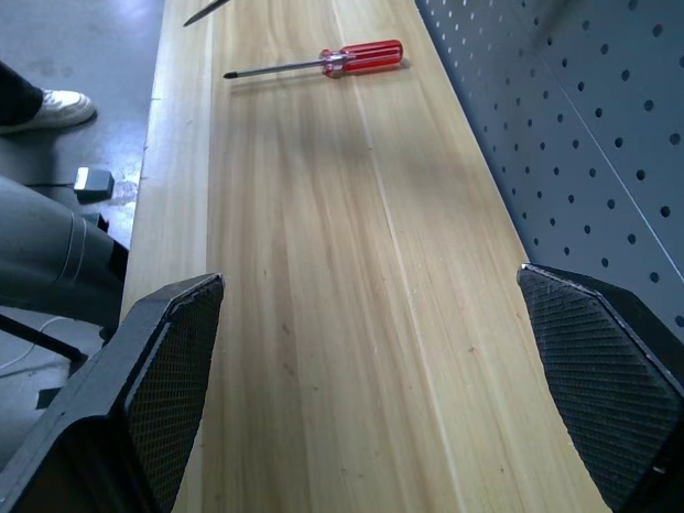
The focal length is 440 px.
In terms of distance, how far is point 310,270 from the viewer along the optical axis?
0.30 metres

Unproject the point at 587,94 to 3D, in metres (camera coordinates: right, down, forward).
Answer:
(0.150, -0.100, 0.267)

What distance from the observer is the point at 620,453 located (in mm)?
69

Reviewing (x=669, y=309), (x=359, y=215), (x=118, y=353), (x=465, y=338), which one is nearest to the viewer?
(x=118, y=353)

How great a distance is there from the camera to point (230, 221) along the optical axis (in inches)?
12.49

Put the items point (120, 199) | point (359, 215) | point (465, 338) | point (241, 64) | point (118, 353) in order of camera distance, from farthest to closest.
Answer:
1. point (120, 199)
2. point (241, 64)
3. point (359, 215)
4. point (465, 338)
5. point (118, 353)

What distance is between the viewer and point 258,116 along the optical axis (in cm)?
38.0

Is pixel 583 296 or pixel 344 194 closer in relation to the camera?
pixel 583 296

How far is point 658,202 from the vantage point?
22.3cm

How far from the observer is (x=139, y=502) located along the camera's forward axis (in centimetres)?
6.4

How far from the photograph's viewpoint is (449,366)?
27.1 centimetres

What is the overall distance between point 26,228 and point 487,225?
369 mm

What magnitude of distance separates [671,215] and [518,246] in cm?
11.3

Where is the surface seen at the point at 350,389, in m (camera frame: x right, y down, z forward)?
(0.005, 0.079, 0.257)

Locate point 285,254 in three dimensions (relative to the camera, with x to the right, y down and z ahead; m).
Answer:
(-0.039, -0.001, 0.306)

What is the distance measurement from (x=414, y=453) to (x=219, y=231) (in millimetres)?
194

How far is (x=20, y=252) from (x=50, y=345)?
0.62m

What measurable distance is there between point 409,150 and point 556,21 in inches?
5.33

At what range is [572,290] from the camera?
8.2 cm

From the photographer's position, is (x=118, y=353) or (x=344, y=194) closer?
(x=118, y=353)

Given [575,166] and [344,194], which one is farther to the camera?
[344,194]

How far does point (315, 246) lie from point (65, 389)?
9.99 inches

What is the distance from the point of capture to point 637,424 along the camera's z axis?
66 mm
